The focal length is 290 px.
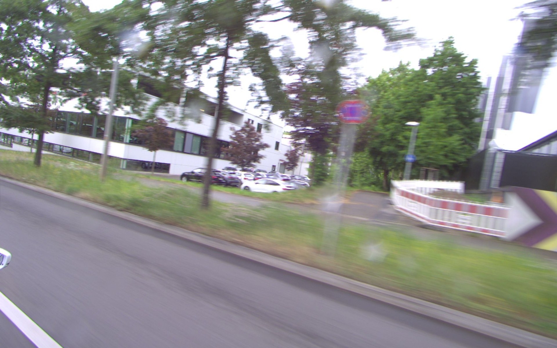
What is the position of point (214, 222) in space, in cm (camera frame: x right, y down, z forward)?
(-149, 90, 652)

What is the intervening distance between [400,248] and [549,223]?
5953mm

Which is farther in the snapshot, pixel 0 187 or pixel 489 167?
pixel 489 167

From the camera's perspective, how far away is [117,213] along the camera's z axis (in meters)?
7.54

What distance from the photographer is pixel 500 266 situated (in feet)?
16.3

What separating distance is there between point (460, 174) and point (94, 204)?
26190 mm

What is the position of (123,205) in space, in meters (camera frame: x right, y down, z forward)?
(-4.24, 0.62, 7.76)

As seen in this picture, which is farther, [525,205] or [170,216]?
[525,205]

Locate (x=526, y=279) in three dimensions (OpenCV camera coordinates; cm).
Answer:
(390, 148, 452)

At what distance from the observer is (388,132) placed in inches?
833

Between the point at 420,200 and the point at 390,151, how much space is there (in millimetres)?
11419

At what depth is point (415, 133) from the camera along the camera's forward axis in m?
21.8

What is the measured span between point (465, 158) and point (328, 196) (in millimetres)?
12253

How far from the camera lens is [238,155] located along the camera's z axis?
86.4 ft

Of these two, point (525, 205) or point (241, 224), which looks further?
point (525, 205)

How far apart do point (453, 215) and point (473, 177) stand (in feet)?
24.3

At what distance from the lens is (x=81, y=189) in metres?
9.87

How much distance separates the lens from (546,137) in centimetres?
2551

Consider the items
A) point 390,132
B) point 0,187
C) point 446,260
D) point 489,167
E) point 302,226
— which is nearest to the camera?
point 446,260

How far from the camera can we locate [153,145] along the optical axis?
22.7 metres

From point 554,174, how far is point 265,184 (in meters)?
16.8

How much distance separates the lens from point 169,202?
8591mm

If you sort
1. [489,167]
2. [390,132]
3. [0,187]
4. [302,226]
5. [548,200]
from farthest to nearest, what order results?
[390,132] > [489,167] > [0,187] > [548,200] > [302,226]
